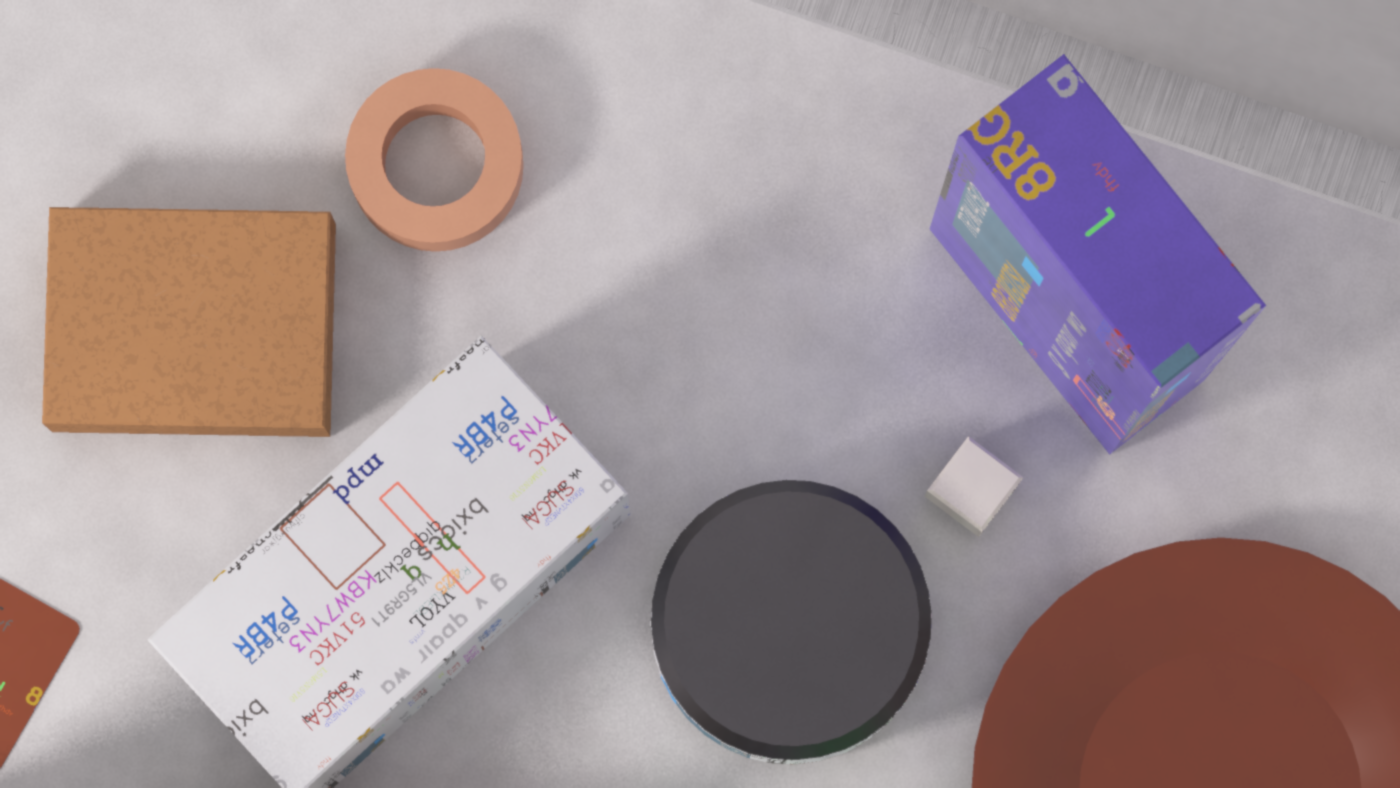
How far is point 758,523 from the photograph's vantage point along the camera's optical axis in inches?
59.68

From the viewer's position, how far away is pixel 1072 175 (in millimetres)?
1391

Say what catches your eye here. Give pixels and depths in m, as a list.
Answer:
- box (393, 572): 1.481 m

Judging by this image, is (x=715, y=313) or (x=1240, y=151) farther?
(x=1240, y=151)

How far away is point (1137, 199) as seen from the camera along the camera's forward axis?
1.39m

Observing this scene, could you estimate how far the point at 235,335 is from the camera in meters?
1.53

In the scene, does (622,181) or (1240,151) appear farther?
(1240,151)

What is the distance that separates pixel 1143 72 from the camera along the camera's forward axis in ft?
8.15

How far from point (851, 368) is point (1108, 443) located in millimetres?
84

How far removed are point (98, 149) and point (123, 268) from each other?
50 millimetres

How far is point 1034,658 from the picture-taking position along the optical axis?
5.018 ft

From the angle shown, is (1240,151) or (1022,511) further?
(1240,151)

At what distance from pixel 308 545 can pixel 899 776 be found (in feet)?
0.66

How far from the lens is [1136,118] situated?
97.67 inches

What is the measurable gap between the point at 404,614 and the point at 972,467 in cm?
18.4

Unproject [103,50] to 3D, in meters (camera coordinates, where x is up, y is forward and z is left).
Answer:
(0.107, 1.569, 0.187)

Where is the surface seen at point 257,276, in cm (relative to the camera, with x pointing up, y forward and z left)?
(3.6, 153.4, 13.5)

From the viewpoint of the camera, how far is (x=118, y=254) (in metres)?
1.53
